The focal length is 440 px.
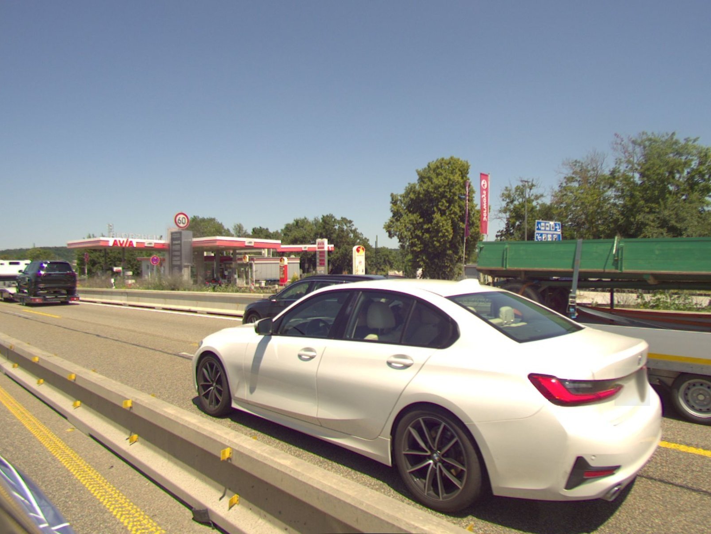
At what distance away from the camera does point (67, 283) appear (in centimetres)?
2340

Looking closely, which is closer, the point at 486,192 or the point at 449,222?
the point at 486,192

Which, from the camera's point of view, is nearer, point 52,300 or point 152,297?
point 152,297

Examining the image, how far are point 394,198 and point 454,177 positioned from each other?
564 cm

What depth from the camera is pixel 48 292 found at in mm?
23223

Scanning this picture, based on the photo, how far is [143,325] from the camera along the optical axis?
14205 mm

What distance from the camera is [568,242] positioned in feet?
17.1

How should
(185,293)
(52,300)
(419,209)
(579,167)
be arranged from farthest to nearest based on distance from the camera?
(579,167) > (419,209) > (52,300) > (185,293)

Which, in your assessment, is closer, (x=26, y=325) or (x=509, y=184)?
(x=26, y=325)

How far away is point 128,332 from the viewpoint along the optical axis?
12294mm

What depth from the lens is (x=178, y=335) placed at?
37.4 ft

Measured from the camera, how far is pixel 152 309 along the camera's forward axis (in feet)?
67.9

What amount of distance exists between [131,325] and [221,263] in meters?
46.1

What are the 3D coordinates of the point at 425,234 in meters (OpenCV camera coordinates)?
(5.54, -2.51, 34.53)

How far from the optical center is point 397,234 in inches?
1427

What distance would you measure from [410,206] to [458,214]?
15.7ft

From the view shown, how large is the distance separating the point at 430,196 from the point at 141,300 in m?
21.9

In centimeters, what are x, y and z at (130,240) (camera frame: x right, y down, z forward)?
(-2412, -284, 4903)

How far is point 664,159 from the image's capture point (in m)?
39.5

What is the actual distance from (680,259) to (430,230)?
30006 millimetres

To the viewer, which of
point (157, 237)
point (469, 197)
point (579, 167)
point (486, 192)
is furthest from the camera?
point (157, 237)

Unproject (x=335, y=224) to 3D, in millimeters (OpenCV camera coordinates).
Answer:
(-3387, -7256, 78937)

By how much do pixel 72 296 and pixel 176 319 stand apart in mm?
12673
